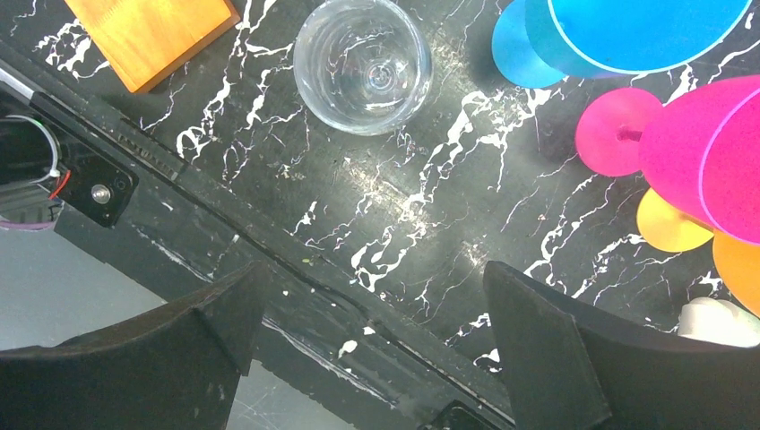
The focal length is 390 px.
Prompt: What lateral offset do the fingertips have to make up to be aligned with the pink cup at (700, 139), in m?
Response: 0.161 metres to the right, more or less.

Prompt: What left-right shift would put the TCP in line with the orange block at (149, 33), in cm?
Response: For the orange block at (149, 33): 18.7 centimetres to the left.

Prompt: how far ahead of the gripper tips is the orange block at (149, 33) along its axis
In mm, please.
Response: 253 millimetres.

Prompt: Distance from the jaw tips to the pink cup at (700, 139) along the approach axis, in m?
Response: I'd say 0.063 metres.

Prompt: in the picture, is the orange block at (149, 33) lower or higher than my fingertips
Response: In the picture, the orange block at (149, 33) appears higher than the fingertips.

